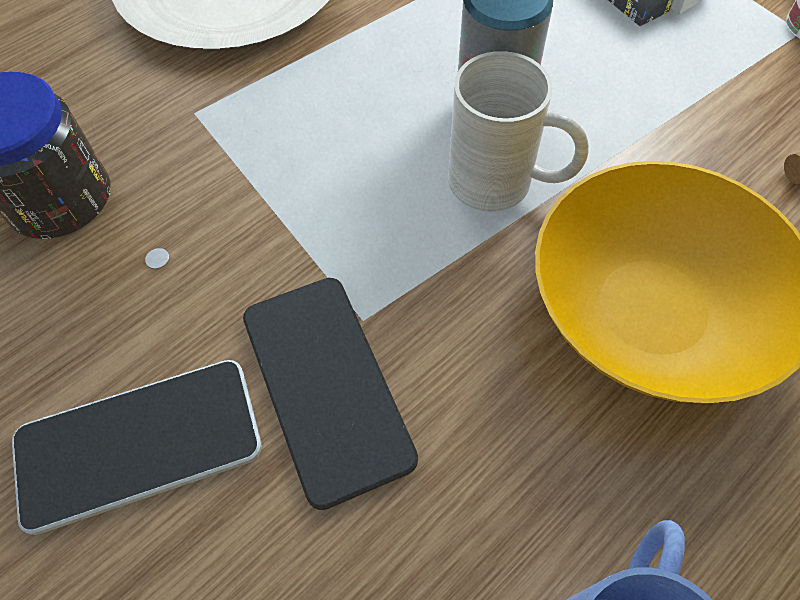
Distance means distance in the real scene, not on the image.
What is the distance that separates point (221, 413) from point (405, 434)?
0.13 m

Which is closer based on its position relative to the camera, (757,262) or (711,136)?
(757,262)

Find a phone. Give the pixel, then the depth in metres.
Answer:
(329, 394), 0.475 metres

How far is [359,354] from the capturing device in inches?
19.26

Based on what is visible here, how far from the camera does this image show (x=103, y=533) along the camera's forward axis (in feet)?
1.45

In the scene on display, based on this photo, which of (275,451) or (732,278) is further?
(732,278)

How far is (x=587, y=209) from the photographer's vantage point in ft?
1.70

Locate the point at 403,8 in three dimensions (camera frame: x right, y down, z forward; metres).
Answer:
(0.003, -0.288, 0.680)

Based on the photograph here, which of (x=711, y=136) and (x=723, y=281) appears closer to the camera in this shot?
(x=723, y=281)

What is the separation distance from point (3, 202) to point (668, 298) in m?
0.50

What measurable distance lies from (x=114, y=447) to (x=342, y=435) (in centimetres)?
15.2

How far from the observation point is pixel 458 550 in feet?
1.42

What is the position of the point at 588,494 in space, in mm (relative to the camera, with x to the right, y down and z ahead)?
(123, 126, 447)

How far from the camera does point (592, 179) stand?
506mm

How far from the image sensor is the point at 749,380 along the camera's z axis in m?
0.45

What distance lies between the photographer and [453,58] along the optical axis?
0.65 meters

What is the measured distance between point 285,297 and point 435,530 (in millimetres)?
198

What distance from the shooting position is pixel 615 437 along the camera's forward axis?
0.47 m
